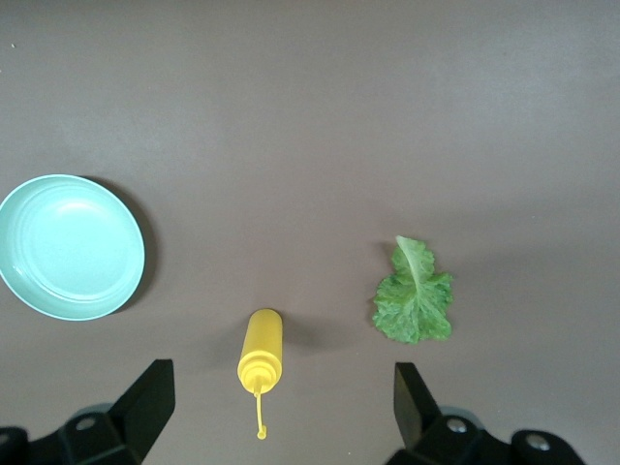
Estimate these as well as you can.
To come in line with the gripper, the yellow squeeze bottle has to travel across the image to the right.
From the yellow squeeze bottle at 259,370, the spot where the leaf at 414,295 is lies, in the camera's frame, 0.19 m to the right, 0.06 m up and 0.12 m forward.
